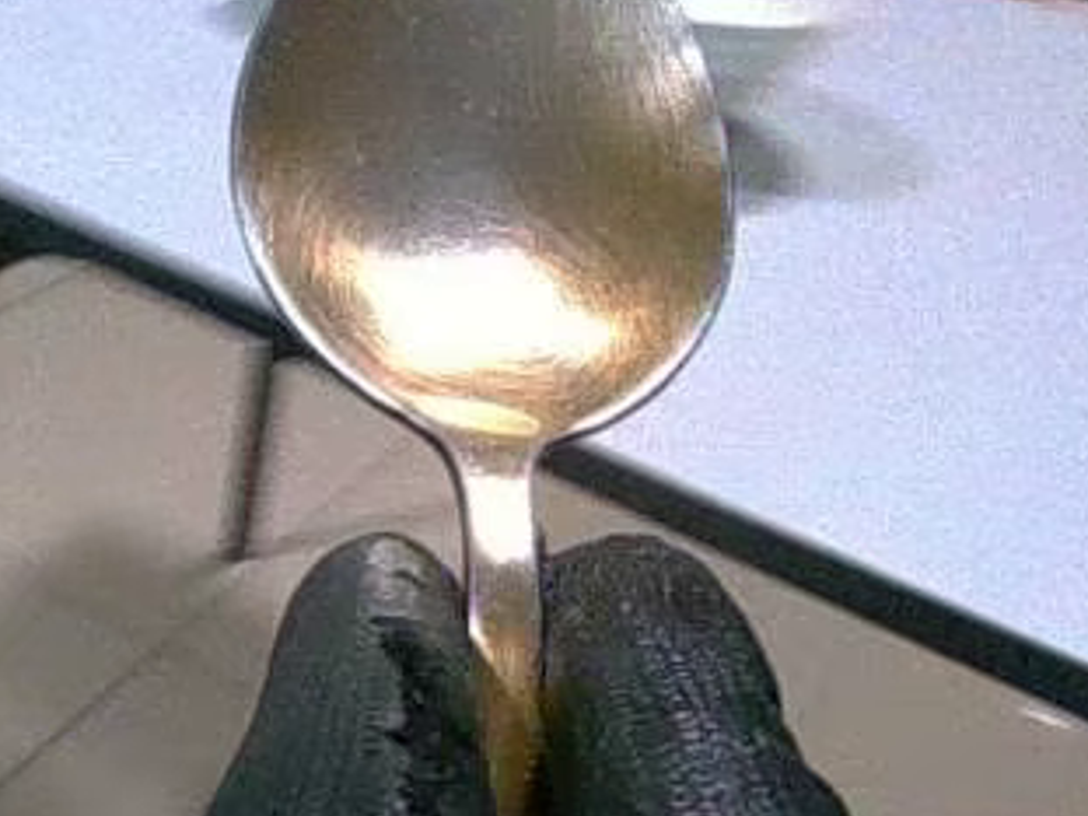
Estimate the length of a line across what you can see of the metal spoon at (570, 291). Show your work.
Actual size ≈ 3.7 cm
Edges: (357, 387), (734, 218)
Size in the image = √((734 - 357)² + (387 - 218)²) = 413 px
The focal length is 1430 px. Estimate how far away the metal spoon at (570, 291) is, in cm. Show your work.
Distance from the camera = focal length × actual size / size in the image = 1430 × 3.7 / 413 = 12.8 cm
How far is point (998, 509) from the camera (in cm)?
36.0
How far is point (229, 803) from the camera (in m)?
0.070
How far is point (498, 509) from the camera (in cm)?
11.4
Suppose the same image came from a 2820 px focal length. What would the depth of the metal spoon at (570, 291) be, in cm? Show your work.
Distance from the camera = focal length × actual size / size in the image = 2820 × 3.7 / 413 = 25.3 cm
